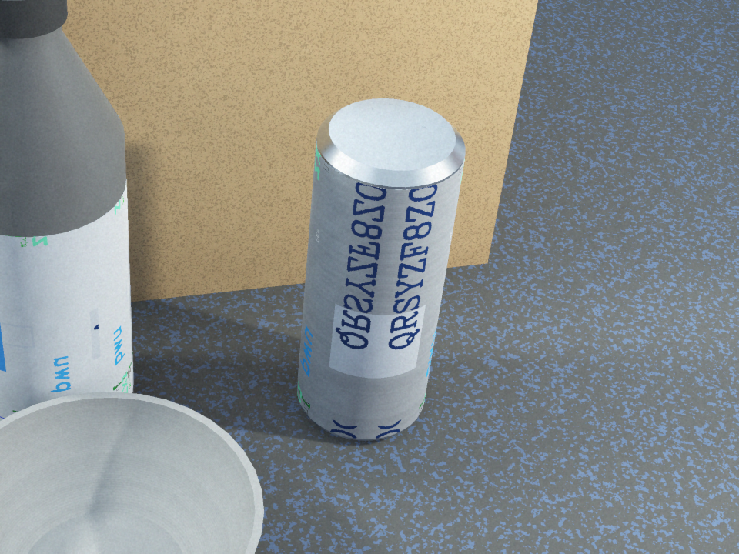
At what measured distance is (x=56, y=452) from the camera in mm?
482

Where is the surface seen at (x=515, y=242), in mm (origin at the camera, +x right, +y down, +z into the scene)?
(71, -17, 640)

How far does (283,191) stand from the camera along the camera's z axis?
22.25 inches

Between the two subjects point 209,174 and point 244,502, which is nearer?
point 244,502

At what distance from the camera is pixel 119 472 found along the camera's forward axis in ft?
1.60

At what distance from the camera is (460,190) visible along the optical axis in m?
0.59

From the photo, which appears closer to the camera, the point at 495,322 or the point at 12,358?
the point at 12,358

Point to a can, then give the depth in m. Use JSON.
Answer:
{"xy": [376, 265], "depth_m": 0.467}

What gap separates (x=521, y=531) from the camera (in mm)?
503

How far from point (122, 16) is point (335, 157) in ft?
0.35

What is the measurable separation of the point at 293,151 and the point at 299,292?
7.5 cm

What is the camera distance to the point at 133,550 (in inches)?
18.68

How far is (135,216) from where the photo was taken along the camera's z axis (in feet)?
1.81

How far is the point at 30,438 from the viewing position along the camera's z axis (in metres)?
0.47

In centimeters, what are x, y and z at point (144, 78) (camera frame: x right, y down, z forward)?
(-8.8, -7.7, 51.1)

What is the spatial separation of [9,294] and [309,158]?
15.7 centimetres

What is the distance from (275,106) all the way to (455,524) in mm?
182

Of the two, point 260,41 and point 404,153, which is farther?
point 260,41
